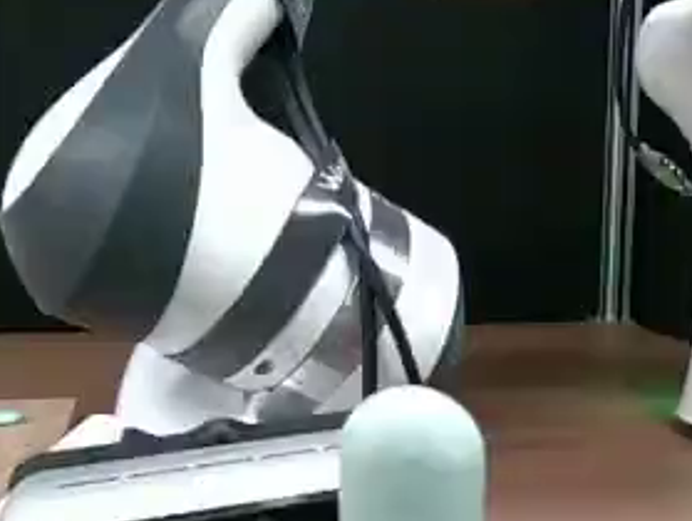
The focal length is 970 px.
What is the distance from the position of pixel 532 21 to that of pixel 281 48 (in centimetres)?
105.8

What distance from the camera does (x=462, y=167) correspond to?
4.554 ft

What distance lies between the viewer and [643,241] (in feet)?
4.612

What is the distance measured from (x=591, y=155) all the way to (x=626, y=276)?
19.3cm

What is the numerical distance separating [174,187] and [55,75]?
1.019 metres

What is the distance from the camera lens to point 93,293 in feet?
1.122

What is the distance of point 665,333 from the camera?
4.378ft

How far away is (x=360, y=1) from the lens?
4.387 feet

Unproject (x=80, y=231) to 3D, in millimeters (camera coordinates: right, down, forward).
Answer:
(-86, -9, 331)

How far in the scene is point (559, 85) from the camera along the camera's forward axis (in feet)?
4.568

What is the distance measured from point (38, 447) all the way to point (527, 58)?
0.913 meters

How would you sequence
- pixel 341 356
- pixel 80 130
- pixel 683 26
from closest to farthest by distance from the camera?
pixel 80 130 < pixel 341 356 < pixel 683 26

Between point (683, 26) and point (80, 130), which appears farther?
point (683, 26)

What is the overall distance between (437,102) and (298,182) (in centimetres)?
104.2

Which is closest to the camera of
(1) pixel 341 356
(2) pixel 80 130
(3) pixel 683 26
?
(2) pixel 80 130

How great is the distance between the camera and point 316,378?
372mm

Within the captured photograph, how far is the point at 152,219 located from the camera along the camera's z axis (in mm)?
331

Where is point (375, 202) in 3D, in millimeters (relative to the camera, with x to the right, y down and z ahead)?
(13, -23, 384)

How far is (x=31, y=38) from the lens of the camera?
1.273 m

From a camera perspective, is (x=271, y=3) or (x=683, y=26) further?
(x=683, y=26)

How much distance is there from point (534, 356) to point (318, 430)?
0.931 metres

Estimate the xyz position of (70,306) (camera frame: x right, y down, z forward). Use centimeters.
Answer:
(-9.5, 1.6, 34.9)
